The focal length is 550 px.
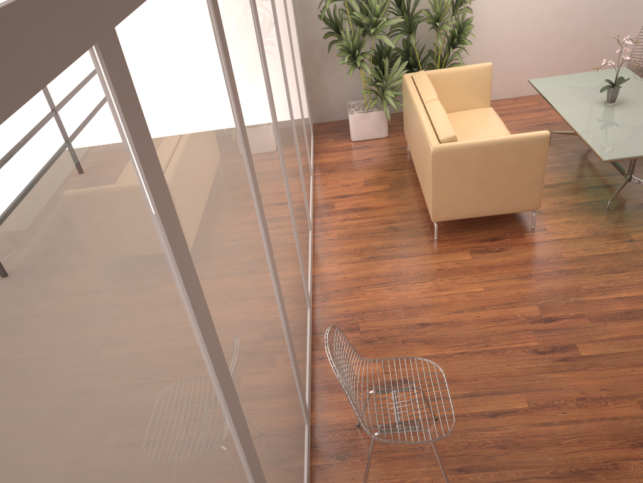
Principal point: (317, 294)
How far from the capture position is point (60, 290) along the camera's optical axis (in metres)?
0.72

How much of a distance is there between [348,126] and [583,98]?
8.64 ft

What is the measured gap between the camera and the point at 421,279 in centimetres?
417

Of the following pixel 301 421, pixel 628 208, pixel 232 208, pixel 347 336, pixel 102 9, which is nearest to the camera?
pixel 102 9

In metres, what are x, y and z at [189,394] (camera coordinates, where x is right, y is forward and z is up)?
(-0.27, 1.18, -0.21)

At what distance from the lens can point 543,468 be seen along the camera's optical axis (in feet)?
9.28

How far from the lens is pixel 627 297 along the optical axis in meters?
3.72

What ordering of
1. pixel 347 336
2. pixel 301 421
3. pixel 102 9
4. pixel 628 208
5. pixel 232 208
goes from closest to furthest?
pixel 102 9 → pixel 232 208 → pixel 301 421 → pixel 347 336 → pixel 628 208

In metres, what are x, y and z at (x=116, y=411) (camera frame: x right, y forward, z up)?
(-0.31, 0.84, -0.18)

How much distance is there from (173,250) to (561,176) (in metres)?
4.77

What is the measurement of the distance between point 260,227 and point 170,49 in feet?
3.33

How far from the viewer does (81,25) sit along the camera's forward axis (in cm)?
85

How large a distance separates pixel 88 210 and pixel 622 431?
3.00 m

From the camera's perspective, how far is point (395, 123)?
6538 millimetres

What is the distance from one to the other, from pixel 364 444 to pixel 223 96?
6.65 feet

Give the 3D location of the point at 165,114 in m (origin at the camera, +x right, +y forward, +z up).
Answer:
(-0.33, 1.22, 0.40)

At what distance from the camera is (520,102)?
6.54m

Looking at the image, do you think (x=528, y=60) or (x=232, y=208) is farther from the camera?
(x=528, y=60)

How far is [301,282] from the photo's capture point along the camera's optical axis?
11.7 feet

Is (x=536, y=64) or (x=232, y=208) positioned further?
(x=536, y=64)

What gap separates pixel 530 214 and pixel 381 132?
87.2 inches

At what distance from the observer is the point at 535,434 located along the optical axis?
299 cm

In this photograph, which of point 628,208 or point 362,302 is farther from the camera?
point 628,208
